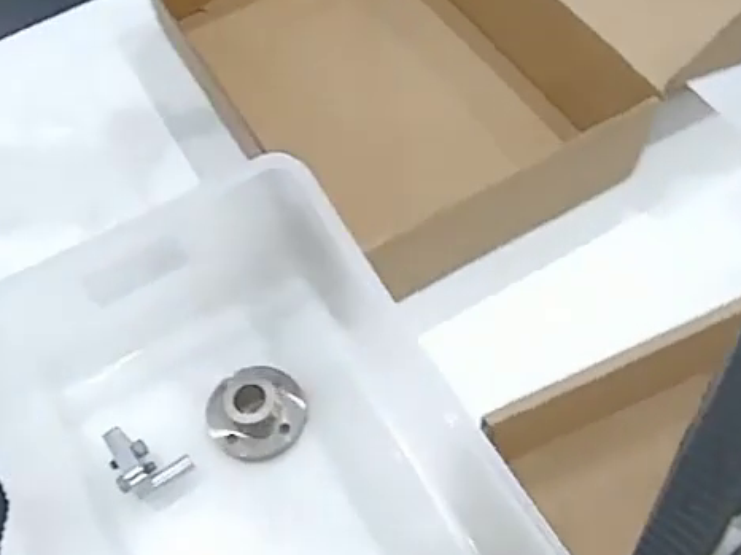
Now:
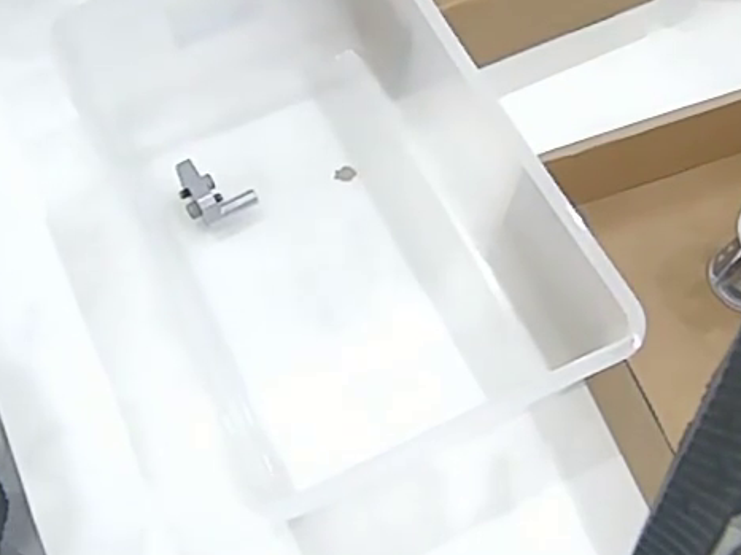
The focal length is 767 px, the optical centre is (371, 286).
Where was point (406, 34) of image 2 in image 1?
[341, 269]
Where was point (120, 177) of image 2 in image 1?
[50, 448]
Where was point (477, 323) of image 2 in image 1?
out of view
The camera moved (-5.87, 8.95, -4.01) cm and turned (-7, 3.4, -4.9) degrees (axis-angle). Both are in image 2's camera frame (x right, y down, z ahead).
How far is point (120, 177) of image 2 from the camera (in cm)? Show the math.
Same point in image 1: (50, 448)
Lens distortion: small
Without the rotation = (50, 448) rotated by (7, -3.4, 4.9) degrees = (-8, 325)
Shift in y = 325 - 177 = 148 px
Pixels from centre = 325 - 286 = 39 px
Depth = (focal length * move down - pixels from centre * move ahead) / shift = (767 * 8.95 - 39 * (-4.01)) / 148 = (6864.65 - (-156.39)) / 148 = 7021.04 / 148 = 47.4 cm
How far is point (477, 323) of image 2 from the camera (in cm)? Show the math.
Same point in image 1: out of view, so can't triangulate
Depth ~ 44.3 cm
